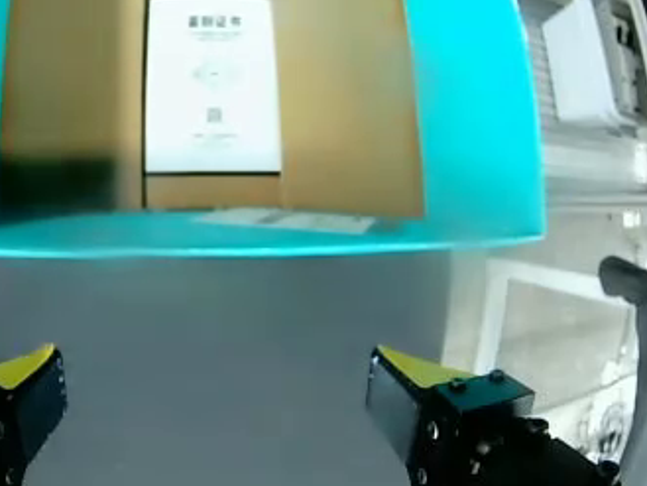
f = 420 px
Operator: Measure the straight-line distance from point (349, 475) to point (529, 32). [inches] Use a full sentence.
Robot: The real-world distance between point (349, 475) and point (529, 32) is approximately 55.5 inches.
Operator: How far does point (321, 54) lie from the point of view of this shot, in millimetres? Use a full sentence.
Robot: In this image, the depth of point (321, 54) is roughly 344 millimetres.
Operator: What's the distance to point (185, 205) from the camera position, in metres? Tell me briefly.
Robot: In camera coordinates, point (185, 205) has a depth of 0.328 metres.
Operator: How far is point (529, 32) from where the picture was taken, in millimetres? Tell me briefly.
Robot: Point (529, 32) appears at a camera distance of 1180 millimetres.
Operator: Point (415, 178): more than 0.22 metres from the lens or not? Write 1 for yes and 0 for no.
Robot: 1
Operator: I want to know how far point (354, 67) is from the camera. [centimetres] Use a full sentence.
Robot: Seen from the camera, point (354, 67) lies at a depth of 35.3 centimetres.
